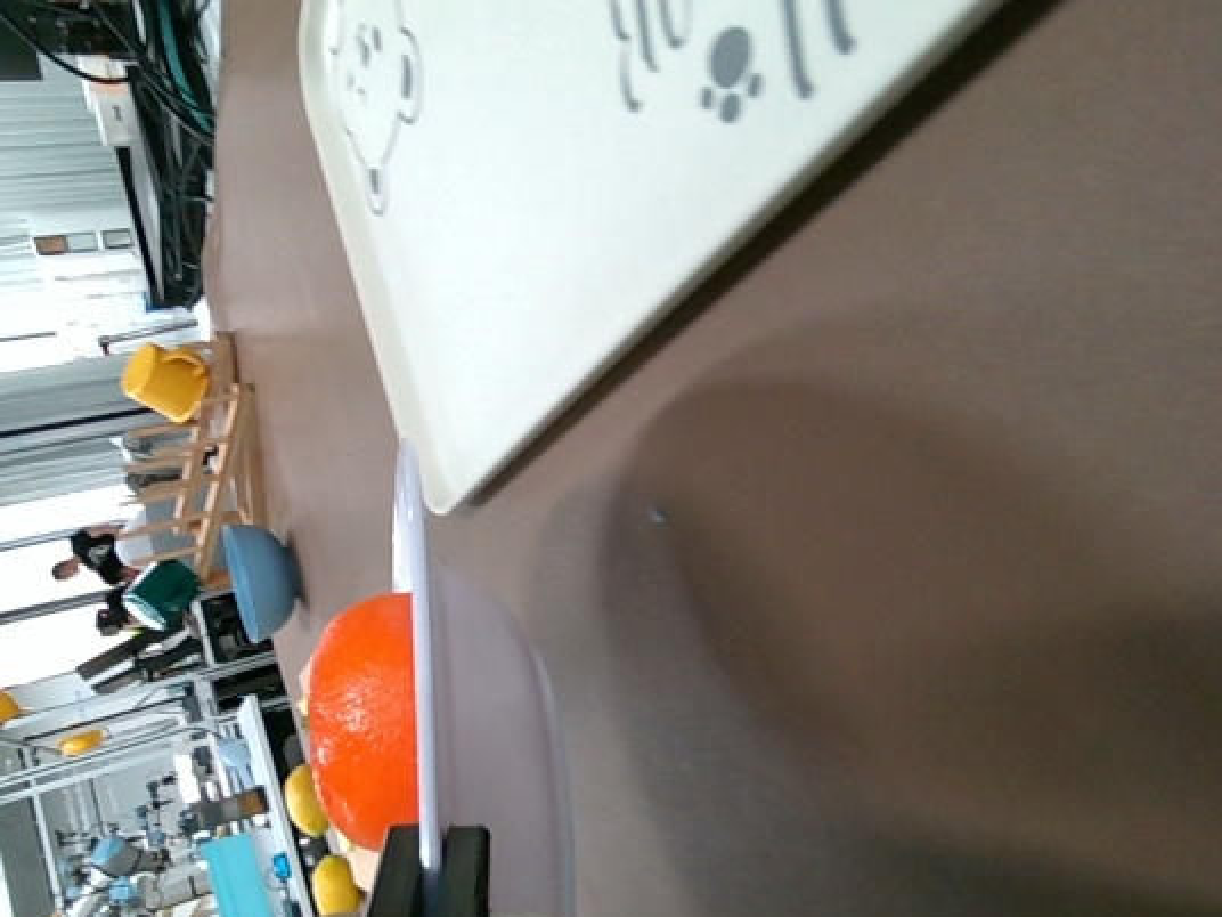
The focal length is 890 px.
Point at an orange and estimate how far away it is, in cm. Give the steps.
Location: (359, 674)
Edges: (358, 604), (365, 848)
Size in pixels = √((365 − 358)² + (848 − 604)²) = 244 px
Physical size ≈ 6.3 cm
Distance from the camera = focal length × physical size ÷ size in pixels = 890 × 6.3 ÷ 244 = 23.0 cm
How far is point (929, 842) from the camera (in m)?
0.198
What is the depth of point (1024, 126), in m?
0.145
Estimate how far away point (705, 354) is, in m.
0.235
